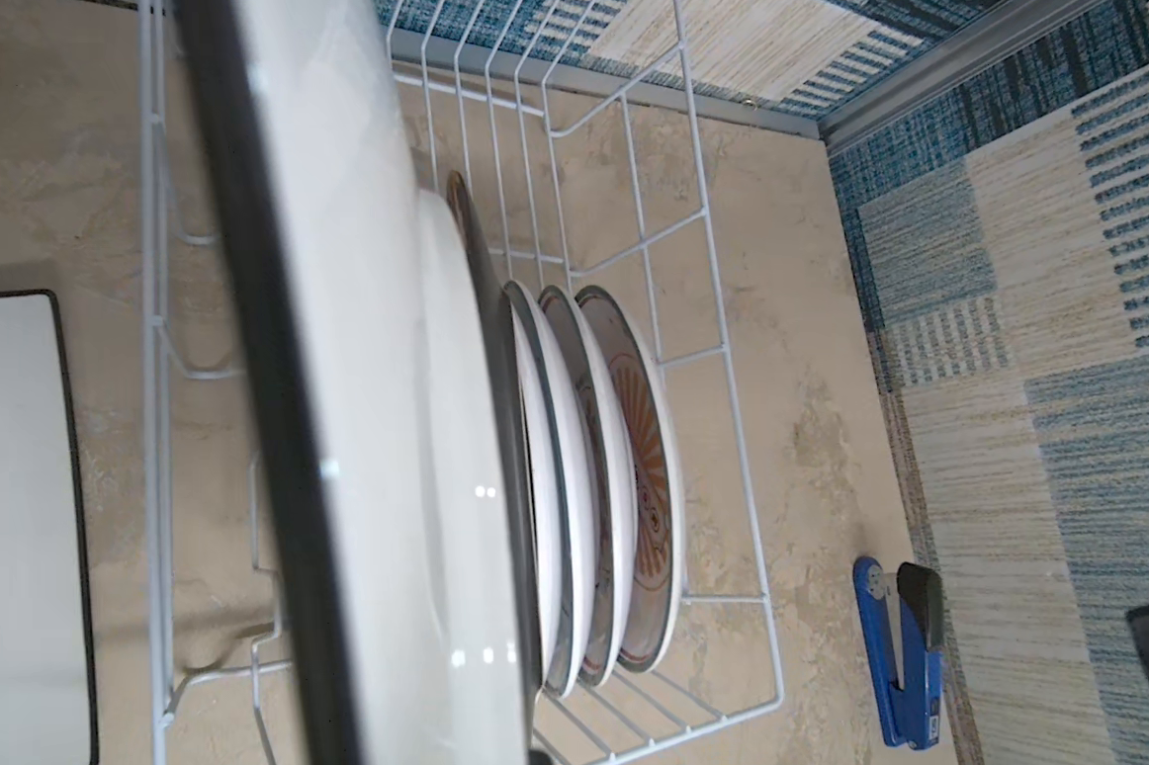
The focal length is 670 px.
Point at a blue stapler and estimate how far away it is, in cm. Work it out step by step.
Position in the image: (901, 602)
Endpoints: (897, 570), (905, 745)
Size in the image = √((905 − 897)² + (745 − 570)²) = 175 px
True size ≈ 14.5 cm
Depth = focal length × true size ÷ size in the image = 670 × 14.5 ÷ 175 = 55.5 cm
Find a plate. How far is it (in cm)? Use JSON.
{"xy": [637, 380], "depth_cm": 29.5}
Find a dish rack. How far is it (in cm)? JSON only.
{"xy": [486, 46], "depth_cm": 52.9}
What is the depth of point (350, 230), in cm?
6.6
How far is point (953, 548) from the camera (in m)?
0.688
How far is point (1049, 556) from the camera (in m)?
0.617
